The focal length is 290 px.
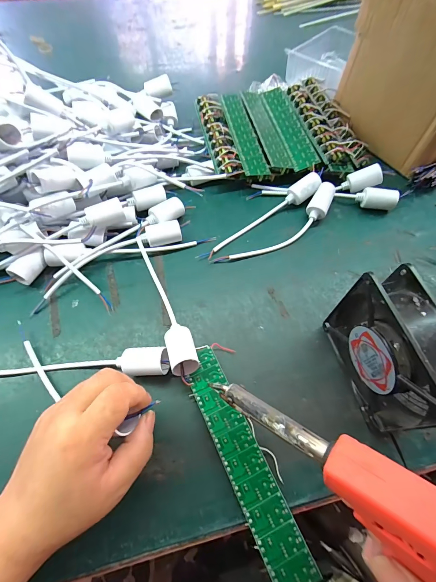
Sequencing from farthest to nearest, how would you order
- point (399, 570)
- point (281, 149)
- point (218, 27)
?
point (218, 27)
point (281, 149)
point (399, 570)

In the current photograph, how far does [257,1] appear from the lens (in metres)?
0.791

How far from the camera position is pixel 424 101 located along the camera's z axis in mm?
387

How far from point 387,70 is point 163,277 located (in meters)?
0.424

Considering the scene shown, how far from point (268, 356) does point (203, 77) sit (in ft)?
1.942

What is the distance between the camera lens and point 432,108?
1.257ft

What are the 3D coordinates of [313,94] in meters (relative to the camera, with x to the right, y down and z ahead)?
(0.162, -0.334, 0.497)

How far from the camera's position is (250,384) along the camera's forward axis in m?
0.310

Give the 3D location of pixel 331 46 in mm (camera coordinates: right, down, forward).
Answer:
(247, -530, 634)

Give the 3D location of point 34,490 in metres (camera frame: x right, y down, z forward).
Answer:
(-0.118, 0.129, 0.188)

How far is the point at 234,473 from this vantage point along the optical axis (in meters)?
0.259

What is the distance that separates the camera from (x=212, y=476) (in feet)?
0.887

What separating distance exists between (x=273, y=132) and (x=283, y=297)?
29.0cm

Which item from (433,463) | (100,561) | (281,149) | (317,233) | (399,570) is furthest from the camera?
(281,149)

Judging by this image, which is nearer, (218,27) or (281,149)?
(281,149)

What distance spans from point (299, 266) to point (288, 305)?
0.063 meters

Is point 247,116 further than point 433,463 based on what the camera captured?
Yes

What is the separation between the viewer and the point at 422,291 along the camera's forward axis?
233mm

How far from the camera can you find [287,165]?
44.0 centimetres

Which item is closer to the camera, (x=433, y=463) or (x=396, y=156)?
(x=433, y=463)

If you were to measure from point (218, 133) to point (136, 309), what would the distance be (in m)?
0.312

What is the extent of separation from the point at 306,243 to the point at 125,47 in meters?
0.653

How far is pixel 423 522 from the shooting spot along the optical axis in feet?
0.445
